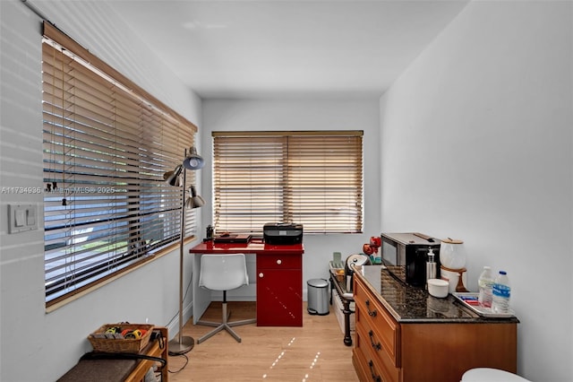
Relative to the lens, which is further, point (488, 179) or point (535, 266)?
point (488, 179)

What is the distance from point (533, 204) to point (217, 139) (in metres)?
3.15

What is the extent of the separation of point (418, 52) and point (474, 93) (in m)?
0.86

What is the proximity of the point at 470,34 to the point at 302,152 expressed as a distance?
213cm

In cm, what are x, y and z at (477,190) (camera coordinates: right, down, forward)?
(113, 0, 173)

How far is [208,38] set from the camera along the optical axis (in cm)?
214

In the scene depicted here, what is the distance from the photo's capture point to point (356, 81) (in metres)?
3.00

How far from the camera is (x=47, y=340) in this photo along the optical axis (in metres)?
1.32

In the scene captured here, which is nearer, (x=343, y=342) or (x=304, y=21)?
(x=304, y=21)

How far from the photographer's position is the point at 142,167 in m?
2.21

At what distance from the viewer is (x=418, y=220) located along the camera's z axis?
2.52 m

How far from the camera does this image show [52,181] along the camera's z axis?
4.49 feet

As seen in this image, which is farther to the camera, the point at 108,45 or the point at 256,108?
the point at 256,108

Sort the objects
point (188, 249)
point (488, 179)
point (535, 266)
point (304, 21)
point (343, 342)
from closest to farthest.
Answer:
point (535, 266), point (488, 179), point (304, 21), point (343, 342), point (188, 249)

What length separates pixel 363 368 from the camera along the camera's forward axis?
1991 millimetres

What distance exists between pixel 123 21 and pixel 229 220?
7.62ft

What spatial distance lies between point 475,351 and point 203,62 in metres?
2.72

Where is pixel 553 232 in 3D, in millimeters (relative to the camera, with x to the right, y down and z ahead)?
(1120, 175, 1226)

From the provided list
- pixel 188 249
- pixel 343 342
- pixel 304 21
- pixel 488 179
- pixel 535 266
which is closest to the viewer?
pixel 535 266

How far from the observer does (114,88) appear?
73.4 inches

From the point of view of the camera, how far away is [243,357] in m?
2.41

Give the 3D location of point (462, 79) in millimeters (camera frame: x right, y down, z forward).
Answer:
(1128, -714, 1874)

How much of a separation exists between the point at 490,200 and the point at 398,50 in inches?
55.9
